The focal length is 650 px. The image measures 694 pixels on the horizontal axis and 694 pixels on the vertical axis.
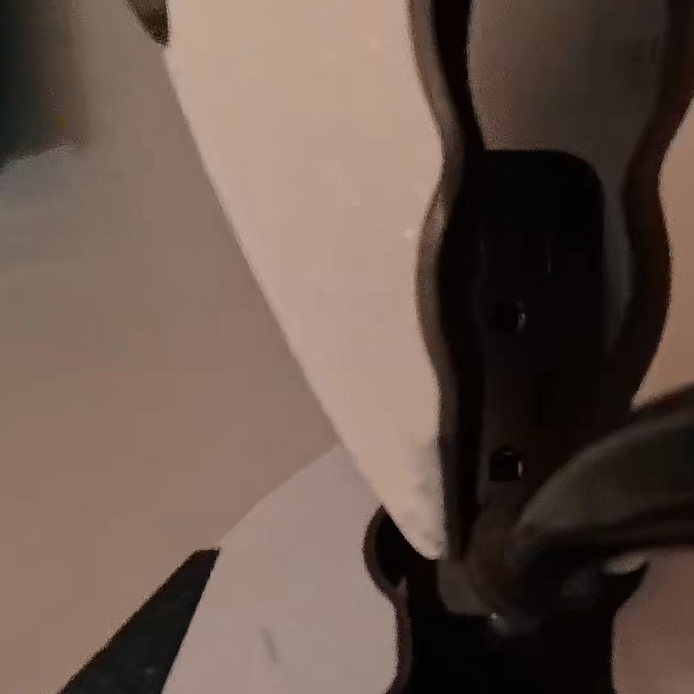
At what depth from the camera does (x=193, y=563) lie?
0.09 metres

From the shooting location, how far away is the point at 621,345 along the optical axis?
0.06m

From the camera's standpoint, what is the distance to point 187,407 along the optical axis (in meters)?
0.17

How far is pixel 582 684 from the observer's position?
11.1 cm

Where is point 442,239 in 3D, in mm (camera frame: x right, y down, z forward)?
(9, -9, 61)

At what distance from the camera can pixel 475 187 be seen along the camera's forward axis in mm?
66

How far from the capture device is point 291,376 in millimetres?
166

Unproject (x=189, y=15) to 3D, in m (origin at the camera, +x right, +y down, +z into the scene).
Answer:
(-0.011, -0.026, 0.065)

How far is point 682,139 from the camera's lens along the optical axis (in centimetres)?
5.3

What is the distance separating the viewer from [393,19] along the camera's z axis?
2.34 inches

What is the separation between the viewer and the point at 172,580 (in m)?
0.09

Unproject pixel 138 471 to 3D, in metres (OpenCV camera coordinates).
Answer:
(-0.048, 0.033, 0.173)
